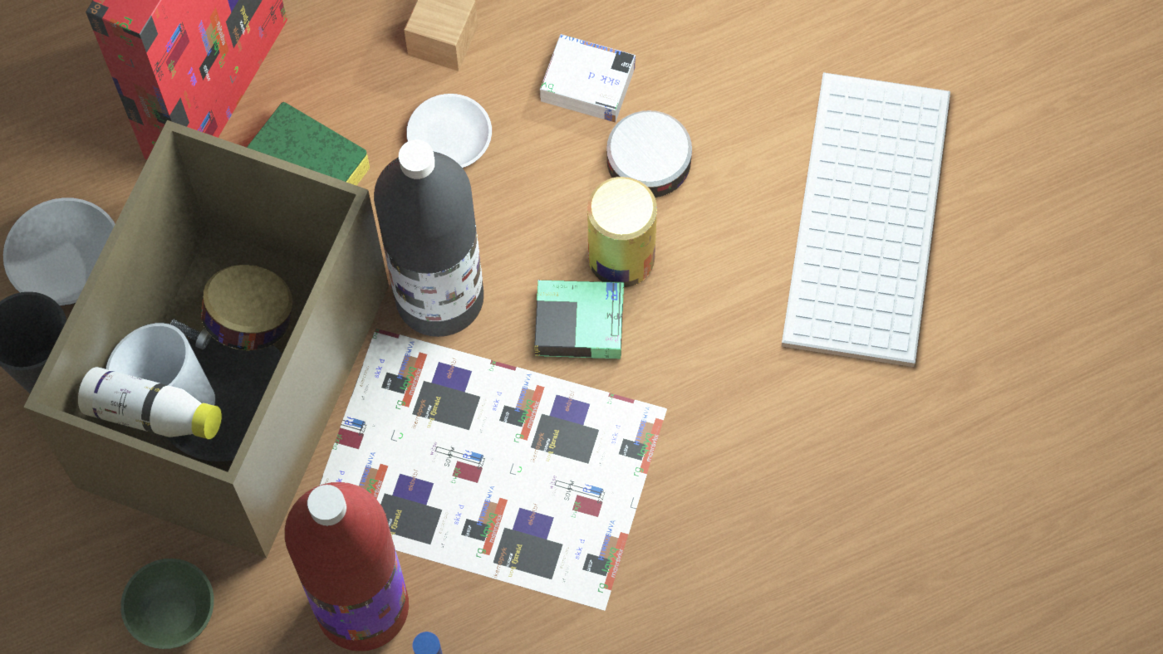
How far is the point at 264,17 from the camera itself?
2.43 m

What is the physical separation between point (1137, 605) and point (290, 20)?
103.5cm

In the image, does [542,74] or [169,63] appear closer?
[169,63]

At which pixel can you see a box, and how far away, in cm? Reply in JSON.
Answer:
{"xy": [587, 78], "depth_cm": 243.1}

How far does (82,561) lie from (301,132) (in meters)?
0.48

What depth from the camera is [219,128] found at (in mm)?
2434

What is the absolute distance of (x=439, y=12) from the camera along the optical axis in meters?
2.43

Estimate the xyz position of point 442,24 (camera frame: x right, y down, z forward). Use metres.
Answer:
(-0.140, -0.305, 2.425)

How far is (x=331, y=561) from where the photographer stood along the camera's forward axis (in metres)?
2.01

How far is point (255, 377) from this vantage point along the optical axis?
2.33 meters

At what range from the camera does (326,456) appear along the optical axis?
90.98 inches

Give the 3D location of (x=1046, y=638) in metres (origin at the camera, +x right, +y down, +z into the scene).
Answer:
(0.432, 0.290, 2.235)

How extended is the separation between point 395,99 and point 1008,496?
0.73 meters

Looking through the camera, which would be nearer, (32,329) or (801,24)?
(32,329)

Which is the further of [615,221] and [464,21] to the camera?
[464,21]

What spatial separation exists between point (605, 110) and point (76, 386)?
0.60 meters

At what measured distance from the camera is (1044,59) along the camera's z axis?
8.091 feet

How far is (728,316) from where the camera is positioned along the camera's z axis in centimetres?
236.2
